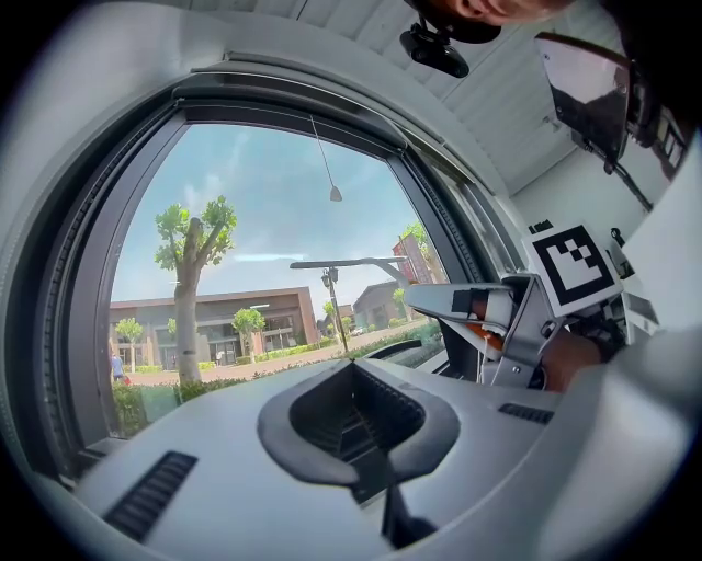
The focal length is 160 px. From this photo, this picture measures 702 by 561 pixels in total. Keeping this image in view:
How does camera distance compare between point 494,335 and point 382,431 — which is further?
point 494,335

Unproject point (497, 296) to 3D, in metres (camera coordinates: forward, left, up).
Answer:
(0.104, -0.115, -0.014)

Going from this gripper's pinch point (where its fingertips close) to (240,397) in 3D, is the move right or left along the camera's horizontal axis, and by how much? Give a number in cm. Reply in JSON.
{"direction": "left", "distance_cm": 5.6}

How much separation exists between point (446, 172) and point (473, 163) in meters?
0.441

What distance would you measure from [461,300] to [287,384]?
14.0 cm

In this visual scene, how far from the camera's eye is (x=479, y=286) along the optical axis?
11.6 centimetres

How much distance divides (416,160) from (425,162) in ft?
0.121

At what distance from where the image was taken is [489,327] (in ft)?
0.349

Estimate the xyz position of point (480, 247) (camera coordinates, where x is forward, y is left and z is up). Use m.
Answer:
(0.419, -0.395, 0.097)

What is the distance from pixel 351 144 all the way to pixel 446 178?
1725 millimetres

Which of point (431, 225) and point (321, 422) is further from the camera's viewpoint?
point (431, 225)

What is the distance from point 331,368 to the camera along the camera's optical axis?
0.089 meters

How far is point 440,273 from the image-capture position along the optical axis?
48.6cm

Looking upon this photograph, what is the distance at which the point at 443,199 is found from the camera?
484mm

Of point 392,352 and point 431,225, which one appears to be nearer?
point 392,352

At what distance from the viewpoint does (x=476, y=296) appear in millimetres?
117

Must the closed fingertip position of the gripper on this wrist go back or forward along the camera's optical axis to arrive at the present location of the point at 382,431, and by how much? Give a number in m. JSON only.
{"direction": "back", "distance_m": 0.037}

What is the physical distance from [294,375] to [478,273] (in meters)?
0.510

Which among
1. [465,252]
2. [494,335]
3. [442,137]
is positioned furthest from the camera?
[442,137]

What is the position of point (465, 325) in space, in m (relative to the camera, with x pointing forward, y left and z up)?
(0.133, -0.107, -0.044)

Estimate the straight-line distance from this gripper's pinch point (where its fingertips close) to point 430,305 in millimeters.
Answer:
85

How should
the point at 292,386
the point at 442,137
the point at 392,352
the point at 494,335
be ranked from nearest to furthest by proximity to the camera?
the point at 292,386 → the point at 494,335 → the point at 392,352 → the point at 442,137

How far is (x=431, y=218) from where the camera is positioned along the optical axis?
1.632 ft

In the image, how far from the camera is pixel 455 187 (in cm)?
178.6

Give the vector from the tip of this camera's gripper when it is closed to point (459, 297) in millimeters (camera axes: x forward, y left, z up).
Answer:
(17, -85, 38)

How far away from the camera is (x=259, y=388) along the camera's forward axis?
65mm

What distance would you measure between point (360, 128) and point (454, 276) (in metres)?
0.592
